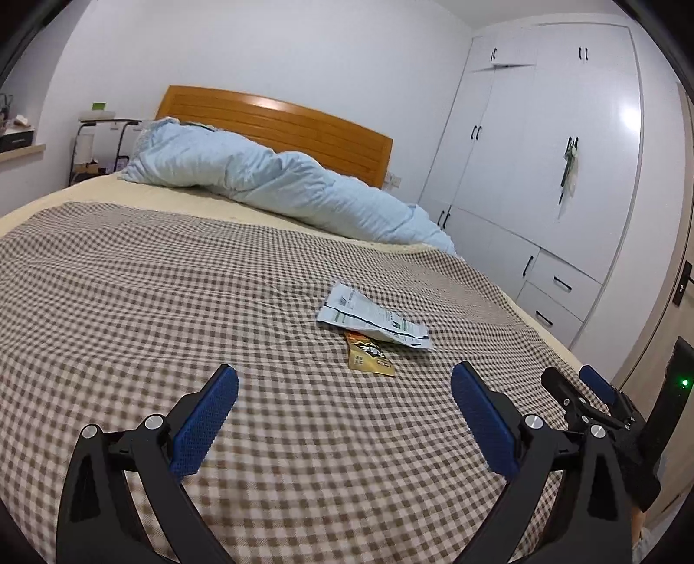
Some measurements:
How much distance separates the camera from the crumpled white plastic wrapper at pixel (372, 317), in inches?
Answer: Depth: 16.1 inches.
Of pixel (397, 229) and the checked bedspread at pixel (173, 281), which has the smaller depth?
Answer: The checked bedspread at pixel (173, 281) is the nearer one.
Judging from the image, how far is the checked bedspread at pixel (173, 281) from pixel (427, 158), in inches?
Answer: I'd say 89.9 inches.
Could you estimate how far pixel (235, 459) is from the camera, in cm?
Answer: Roughly 15.1 centimeters.
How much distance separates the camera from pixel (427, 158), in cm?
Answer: The depth is 204.2 centimeters.
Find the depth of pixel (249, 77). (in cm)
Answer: Approximately 133.8 centimeters.
